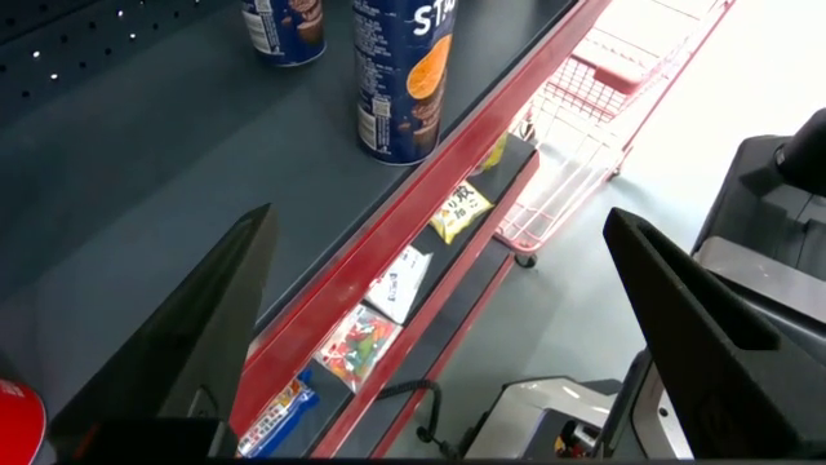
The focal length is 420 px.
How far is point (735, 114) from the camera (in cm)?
179.4
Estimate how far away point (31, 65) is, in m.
0.34
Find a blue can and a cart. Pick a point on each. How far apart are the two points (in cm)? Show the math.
Blue can: pixel (403, 27), depth ≈ 25.3 cm
Cart: pixel (584, 116), depth ≈ 90.1 cm
Difference across the image ≈ 39.7 cm
Depth difference = 90.1 − 25.3 = 64.8 cm
Straight-line distance = √(difference across the image² + depth difference²) = √(39.7² + 64.8²) = 76.0 cm
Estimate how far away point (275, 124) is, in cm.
36.1
